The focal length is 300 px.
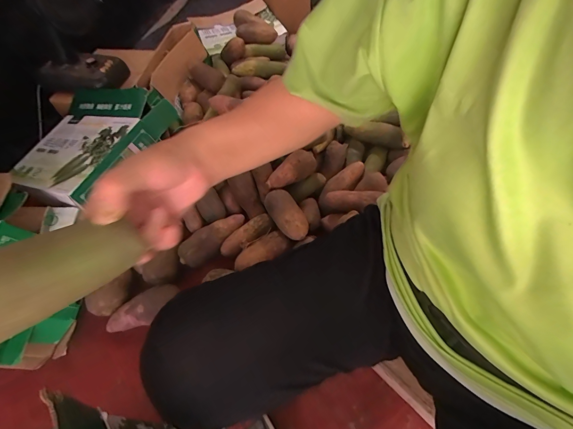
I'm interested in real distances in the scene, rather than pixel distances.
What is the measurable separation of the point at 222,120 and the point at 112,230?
154mm

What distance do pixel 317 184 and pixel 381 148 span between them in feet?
0.710

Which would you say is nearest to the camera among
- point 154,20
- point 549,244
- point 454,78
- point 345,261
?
point 549,244

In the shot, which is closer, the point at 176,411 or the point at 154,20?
the point at 176,411

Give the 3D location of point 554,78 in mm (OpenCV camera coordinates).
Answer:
(141, -72, 158)

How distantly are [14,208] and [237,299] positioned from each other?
2.094 feet

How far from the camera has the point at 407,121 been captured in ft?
0.984

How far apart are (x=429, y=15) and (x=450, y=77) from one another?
47mm

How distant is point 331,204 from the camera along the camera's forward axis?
73.5 cm

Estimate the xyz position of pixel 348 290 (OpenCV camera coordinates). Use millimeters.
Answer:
(66, 81, 322)

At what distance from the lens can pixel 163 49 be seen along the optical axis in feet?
3.226

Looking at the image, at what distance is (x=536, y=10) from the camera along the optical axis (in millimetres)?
155

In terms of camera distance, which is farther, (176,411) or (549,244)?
(176,411)

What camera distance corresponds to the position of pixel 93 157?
763 millimetres

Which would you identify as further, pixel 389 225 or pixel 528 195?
pixel 389 225

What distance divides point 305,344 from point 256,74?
1043 mm

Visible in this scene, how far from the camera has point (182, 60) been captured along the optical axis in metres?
1.059

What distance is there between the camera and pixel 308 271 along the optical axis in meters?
0.325

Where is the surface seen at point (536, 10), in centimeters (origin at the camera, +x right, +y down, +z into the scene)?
(12.9, -10.5, 15.5)

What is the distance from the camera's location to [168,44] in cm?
99.5

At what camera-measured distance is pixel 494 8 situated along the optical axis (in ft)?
0.597

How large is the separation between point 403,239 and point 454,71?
0.539 feet

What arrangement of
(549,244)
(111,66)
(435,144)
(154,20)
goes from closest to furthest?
1. (549,244)
2. (435,144)
3. (111,66)
4. (154,20)
